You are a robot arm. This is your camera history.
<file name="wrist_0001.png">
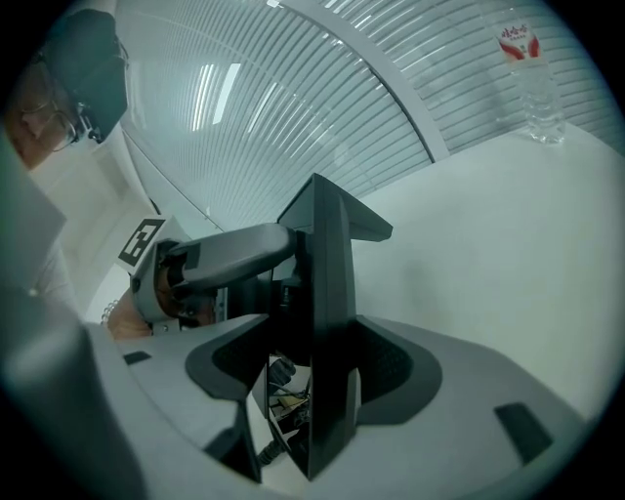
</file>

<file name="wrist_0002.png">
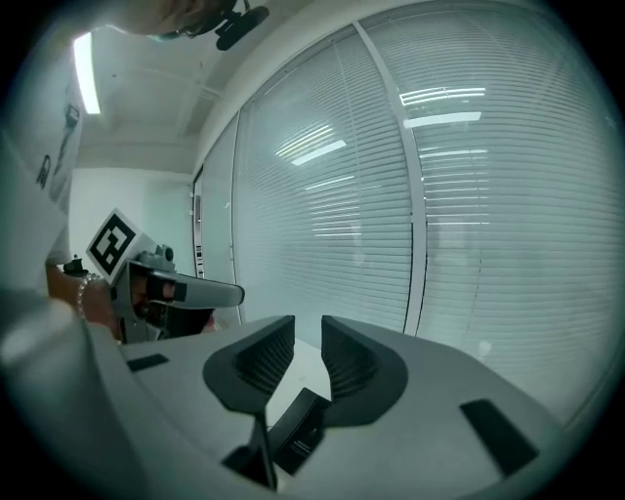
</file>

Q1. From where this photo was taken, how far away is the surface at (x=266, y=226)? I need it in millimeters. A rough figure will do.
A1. 779 mm

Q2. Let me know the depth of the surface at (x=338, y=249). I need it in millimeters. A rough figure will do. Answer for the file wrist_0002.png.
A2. 524 mm

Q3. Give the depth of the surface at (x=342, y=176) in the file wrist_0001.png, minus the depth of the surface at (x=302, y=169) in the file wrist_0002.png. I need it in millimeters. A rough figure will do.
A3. -242 mm

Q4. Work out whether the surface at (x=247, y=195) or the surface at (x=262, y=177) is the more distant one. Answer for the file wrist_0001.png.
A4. the surface at (x=247, y=195)

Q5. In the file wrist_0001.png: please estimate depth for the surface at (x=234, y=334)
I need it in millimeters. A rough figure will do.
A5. 71 mm

